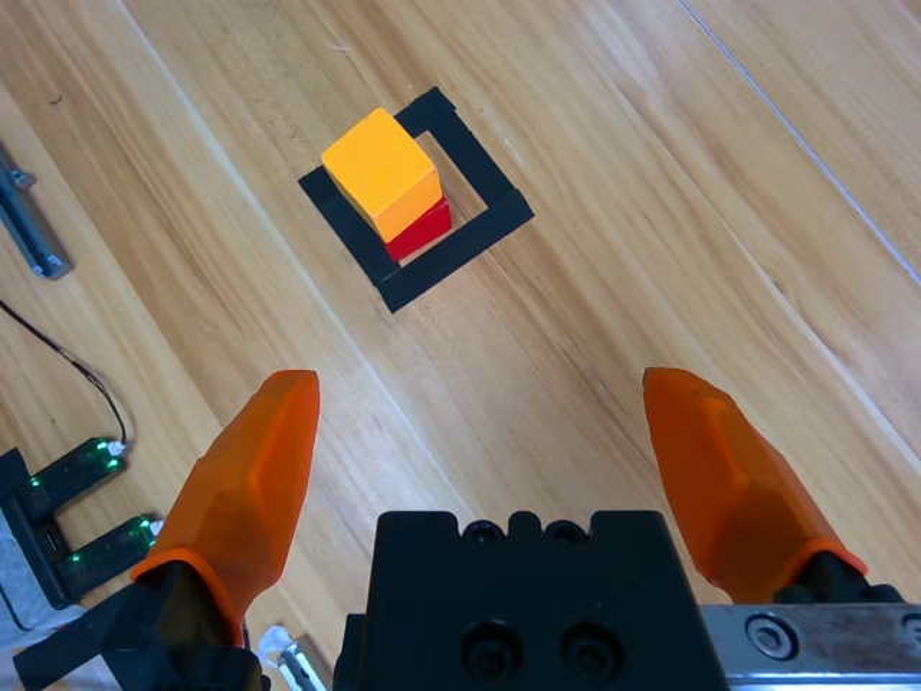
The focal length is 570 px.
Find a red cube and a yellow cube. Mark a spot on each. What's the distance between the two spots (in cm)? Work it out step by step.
Red cube: pixel (423, 229), depth ≈ 31.1 cm
Yellow cube: pixel (382, 173), depth ≈ 25.7 cm
Offset in the image plane ≈ 2.1 cm
Depth offset = 31.1 - 25.7 = 5.4 cm
Total distance = √(offset in the image plane² + depth offset²) = √(2.1² + 5.4²) = 5.8 cm
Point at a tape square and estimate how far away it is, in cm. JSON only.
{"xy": [484, 184], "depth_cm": 33.7}
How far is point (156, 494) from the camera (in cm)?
32.5
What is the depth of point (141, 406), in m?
0.33
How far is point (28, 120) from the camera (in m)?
0.35
